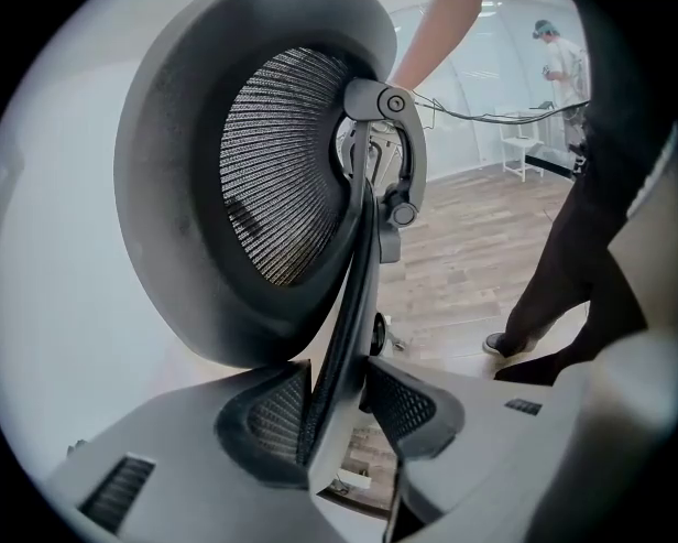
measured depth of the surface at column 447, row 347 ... 797 mm
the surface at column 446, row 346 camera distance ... 803 mm
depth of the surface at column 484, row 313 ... 790 mm
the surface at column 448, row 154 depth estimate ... 1841 mm
